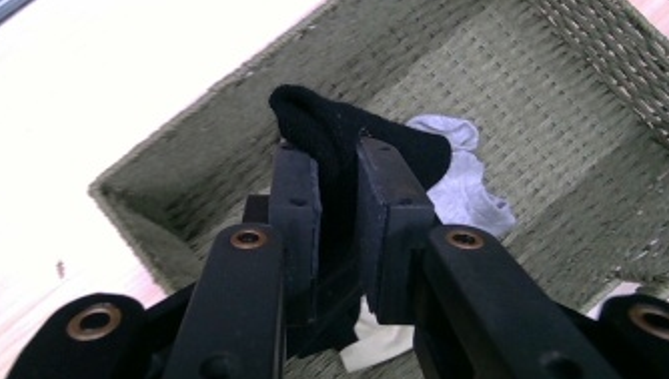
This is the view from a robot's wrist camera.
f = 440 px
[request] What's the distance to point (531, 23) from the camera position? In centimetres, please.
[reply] 40 cm
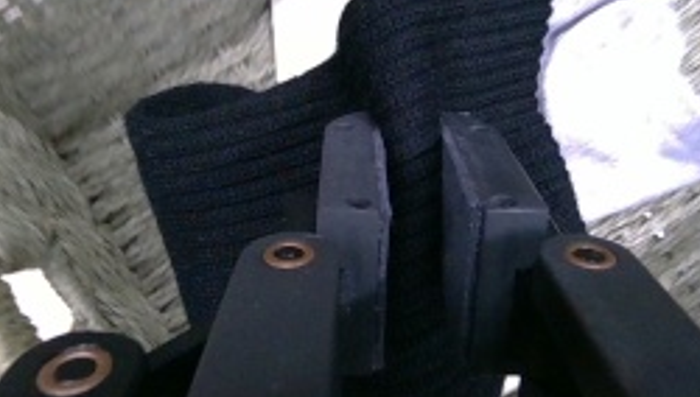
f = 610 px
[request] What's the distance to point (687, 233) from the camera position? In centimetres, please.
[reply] 25 cm
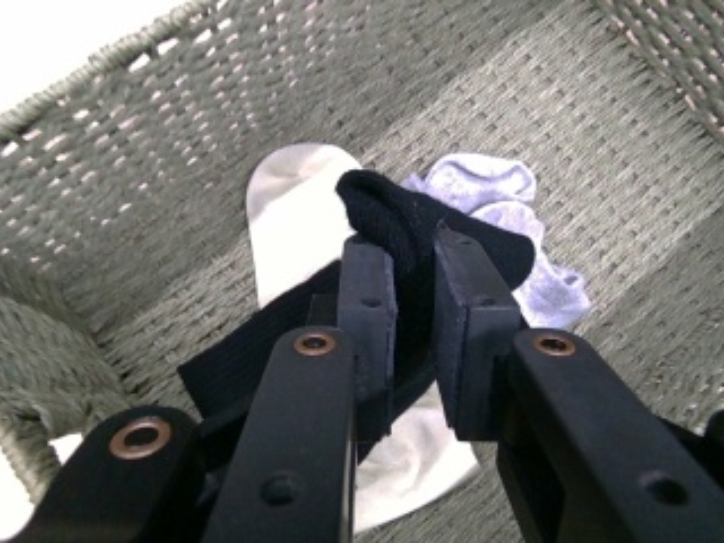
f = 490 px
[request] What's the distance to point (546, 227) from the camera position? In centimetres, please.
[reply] 29 cm
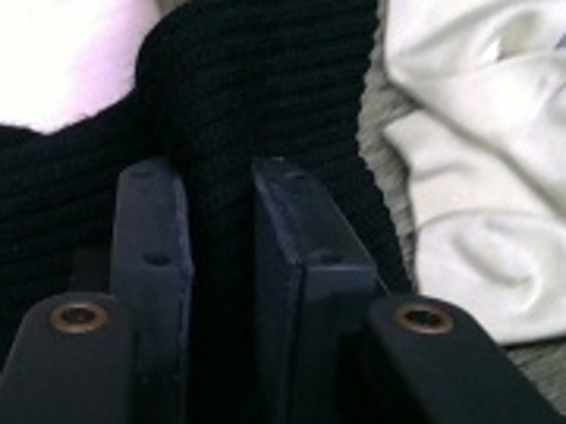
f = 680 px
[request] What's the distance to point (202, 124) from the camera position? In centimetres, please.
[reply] 11 cm
